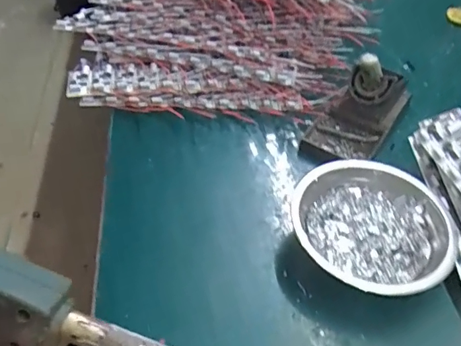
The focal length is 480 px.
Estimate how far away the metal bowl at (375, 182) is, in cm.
39.5
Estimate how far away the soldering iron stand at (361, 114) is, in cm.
49.0
